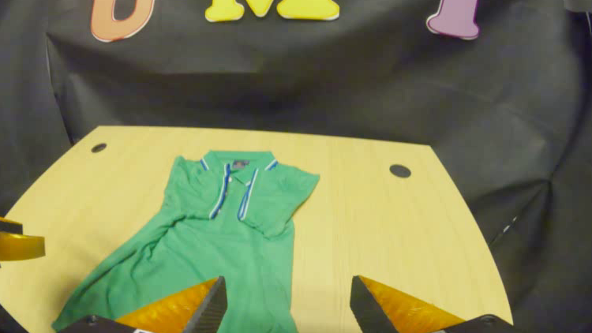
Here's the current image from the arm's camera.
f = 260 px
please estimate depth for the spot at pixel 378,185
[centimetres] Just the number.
50.3
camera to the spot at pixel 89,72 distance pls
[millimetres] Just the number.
623
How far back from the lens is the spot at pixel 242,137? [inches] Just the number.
25.7
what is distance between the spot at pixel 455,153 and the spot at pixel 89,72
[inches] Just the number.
47.3
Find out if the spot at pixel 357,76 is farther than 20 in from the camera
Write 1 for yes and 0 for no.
1
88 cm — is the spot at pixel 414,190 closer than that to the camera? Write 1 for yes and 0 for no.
1
